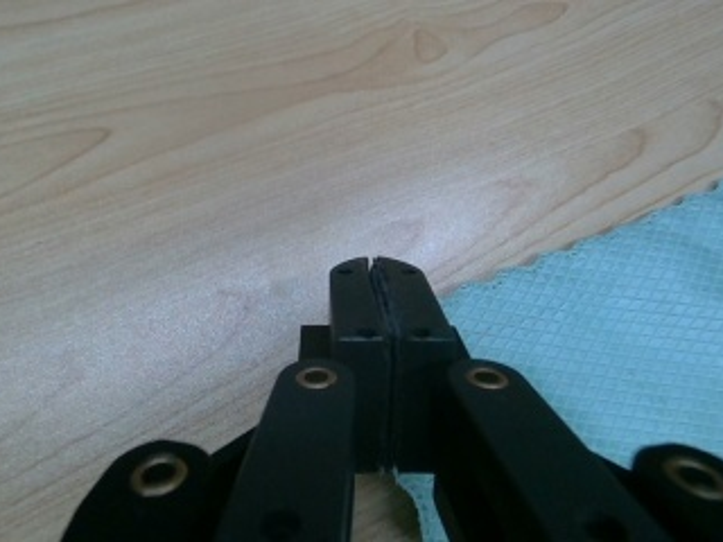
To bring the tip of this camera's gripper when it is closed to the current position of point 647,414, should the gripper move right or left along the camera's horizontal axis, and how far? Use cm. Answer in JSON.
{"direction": "right", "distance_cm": 5.6}

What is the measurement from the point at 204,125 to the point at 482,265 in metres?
0.088

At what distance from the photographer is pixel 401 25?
166 millimetres

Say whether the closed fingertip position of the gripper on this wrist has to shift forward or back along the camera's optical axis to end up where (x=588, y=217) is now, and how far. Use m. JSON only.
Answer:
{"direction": "forward", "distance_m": 0.032}

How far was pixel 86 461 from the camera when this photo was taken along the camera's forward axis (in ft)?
0.329

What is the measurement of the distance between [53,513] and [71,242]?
0.207 feet

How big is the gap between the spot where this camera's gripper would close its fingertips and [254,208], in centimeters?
4.2

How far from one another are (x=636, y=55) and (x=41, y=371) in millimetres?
206

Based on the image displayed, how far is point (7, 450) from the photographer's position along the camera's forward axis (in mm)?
99

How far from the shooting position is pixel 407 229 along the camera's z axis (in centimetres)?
13.5

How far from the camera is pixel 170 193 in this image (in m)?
0.129

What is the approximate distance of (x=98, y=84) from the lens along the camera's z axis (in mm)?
139

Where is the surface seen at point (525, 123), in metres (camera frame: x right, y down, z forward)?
(0.050, -0.046, 0.156)

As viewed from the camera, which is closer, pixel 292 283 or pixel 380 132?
pixel 292 283

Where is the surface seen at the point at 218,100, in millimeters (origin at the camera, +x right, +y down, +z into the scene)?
(-43, -51, 143)

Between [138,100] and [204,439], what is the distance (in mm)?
99

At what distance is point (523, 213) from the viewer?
14.3 centimetres

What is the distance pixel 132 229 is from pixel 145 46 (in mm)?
65

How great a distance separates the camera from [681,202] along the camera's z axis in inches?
5.97

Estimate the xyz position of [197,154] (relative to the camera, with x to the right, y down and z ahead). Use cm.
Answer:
(-4.6, -3.3, 13.5)

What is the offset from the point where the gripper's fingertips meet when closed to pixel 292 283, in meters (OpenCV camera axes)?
(-0.019, -0.003, 0.011)

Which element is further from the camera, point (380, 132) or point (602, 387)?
point (380, 132)

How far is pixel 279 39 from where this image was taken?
156 mm

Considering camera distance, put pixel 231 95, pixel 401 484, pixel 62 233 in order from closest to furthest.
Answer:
pixel 401 484, pixel 62 233, pixel 231 95

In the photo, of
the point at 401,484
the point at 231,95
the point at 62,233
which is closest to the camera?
the point at 401,484

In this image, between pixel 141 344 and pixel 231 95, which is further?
pixel 231 95
